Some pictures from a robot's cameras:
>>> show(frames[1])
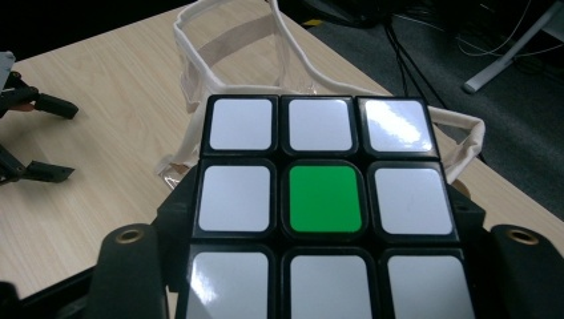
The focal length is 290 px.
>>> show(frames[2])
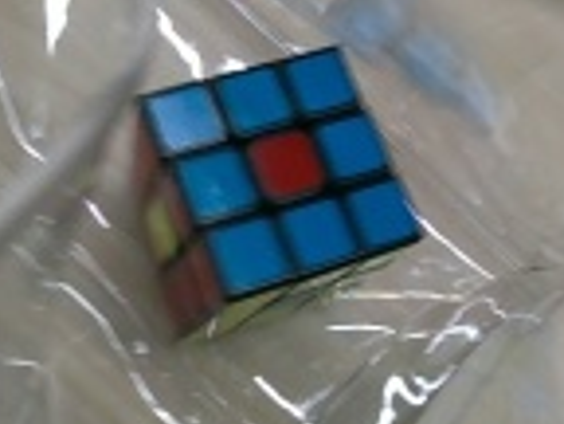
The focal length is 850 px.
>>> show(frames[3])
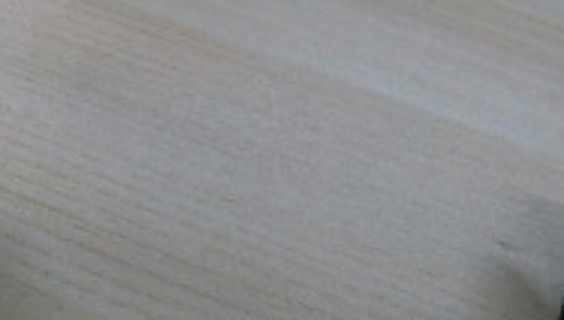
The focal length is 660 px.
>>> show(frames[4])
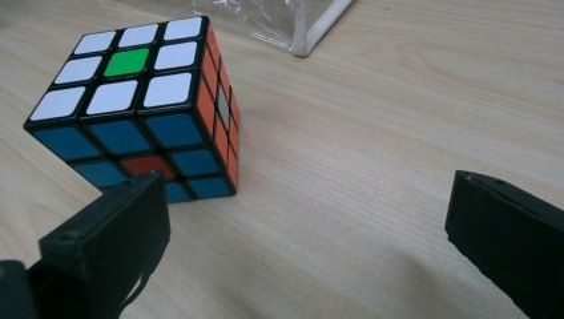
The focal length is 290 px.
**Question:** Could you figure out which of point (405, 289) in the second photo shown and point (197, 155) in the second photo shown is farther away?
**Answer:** point (405, 289) in the second photo shown

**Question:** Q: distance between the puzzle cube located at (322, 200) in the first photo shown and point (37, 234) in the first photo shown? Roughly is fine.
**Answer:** 36 centimeters

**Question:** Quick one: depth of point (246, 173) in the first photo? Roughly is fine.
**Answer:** 7 centimeters

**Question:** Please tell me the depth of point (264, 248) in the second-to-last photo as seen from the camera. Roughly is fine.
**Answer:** 10 centimeters

